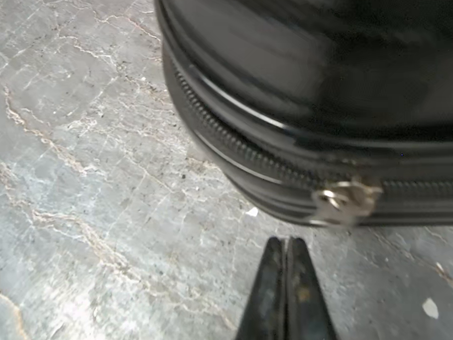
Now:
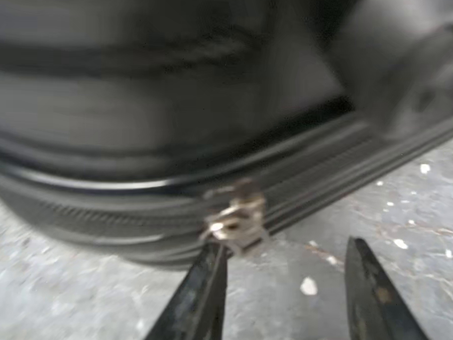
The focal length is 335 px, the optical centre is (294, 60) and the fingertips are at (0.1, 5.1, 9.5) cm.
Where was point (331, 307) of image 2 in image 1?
out of view
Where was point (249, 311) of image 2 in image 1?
[367, 309]
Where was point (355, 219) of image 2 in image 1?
out of view
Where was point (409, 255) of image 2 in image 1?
out of view
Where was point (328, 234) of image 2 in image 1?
out of view
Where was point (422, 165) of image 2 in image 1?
out of view
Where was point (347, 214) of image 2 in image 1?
out of view
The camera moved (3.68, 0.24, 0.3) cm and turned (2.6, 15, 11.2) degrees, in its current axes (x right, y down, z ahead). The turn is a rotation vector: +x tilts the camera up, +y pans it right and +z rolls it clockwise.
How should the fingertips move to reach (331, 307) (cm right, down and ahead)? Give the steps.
Match in image 1: out of view, so can't triangulate
Depth ≈ 16.5 cm
Right of the camera ≈ 1.9 cm
Down from the camera ≈ 11.3 cm
From the fingertips = (right, down, depth) − fingertips = (1.9, 11.3, 16.5) − (0.1, 5.1, 9.5) = (1.8, 6.2, 7.0) cm
If I closed now, would that point be between the fingertips? no
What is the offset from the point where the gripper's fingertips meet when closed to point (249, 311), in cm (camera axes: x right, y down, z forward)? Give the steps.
Match in image 1: (367, 309)
Lens distortion: small
With the camera's turn undone = (367, 309) rotated by (-2.6, -15, -11.2) degrees = (327, 312)
Parallax in x = 327 − 249 = 78 px
Pixels from centre = 327 − 294 = 33 px
Depth = (focal length × move right − pixels from centre × move ahead) / parallax = (335 × 3.68 − 33 × 0.3) / 78 = (1232.8 − 9.9) / 78 = 1222.9 / 78 = 15.7 cm
Right of the camera ≈ -2.1 cm
Down from the camera ≈ 11.0 cm
From the fingertips = (right, down, depth) − fingertips = (-2.1, 11.0, 15.7) − (0.1, 5.1, 9.5) = (-2.2, 5.9, 6.2) cm
If I closed now, would that point be between the fingertips? no
